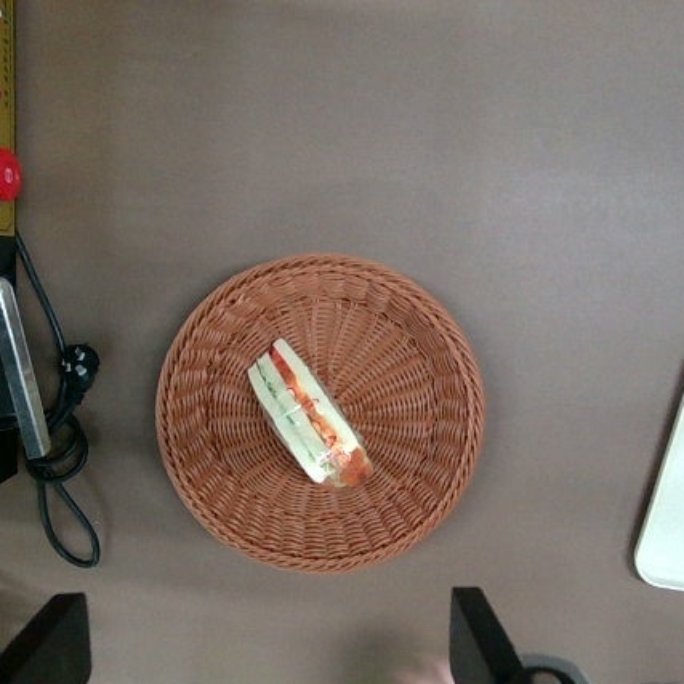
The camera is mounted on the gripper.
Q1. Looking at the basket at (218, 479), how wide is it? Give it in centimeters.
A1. That'd be about 29.3 centimeters.

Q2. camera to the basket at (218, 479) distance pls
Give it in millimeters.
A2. Depth: 596 millimeters.

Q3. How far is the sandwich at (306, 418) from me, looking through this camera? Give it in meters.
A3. The sandwich at (306, 418) sits about 0.516 meters away.

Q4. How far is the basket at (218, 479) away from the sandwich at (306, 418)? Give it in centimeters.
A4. approx 13.6 centimeters

